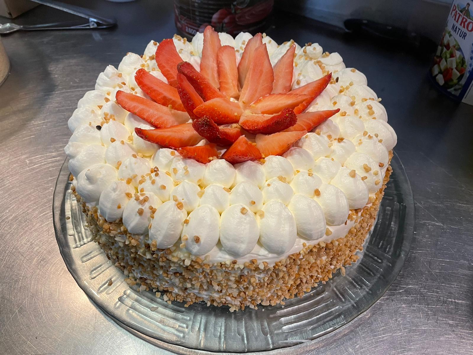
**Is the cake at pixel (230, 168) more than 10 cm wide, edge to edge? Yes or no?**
yes

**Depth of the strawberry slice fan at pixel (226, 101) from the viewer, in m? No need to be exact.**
0.42 m

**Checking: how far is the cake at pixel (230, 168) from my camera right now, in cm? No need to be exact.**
39 cm

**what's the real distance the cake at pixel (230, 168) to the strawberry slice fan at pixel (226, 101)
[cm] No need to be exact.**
6 cm

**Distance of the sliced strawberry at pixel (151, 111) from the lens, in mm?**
421 mm

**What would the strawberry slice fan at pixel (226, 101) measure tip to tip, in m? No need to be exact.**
0.18 m

